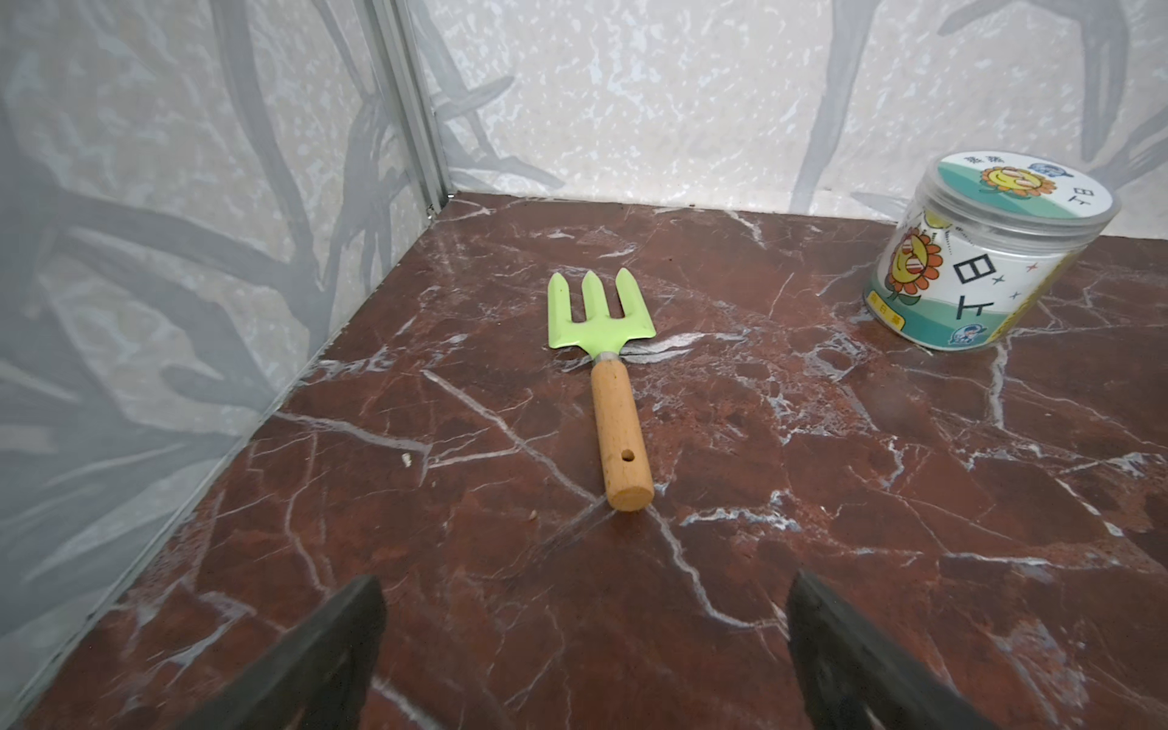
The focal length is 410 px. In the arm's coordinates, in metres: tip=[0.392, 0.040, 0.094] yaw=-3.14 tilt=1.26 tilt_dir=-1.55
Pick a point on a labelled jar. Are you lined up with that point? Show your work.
Labelled jar: pixel (1004, 216)
Spot straight below the gripper: (591, 678)
Gap right in the picture ≈ 0.213 m
Gap up in the picture ≈ 0.164 m
Picture right, in the arm's axes = (cos(yaw), sin(yaw)) = (cos(-3.14), sin(-3.14)) = (-1.000, -0.002)
Picture up, in the arm's axes = (-sin(yaw), cos(yaw)) = (0.002, -1.000)
Move = gap right × picture right + gap up × picture up = 0.213 × (-1.000, -0.002) + 0.164 × (0.002, -1.000) = (-0.213, -0.164) m
Target = tip + move = (0.392, 0.040) + (-0.213, -0.164) = (0.179, -0.124) m
Length of the move = √((-0.213)² + (-0.164)²) = 0.269 m
Lined up (within 0.02 m)? 0.269 ≥ 0.02, so no
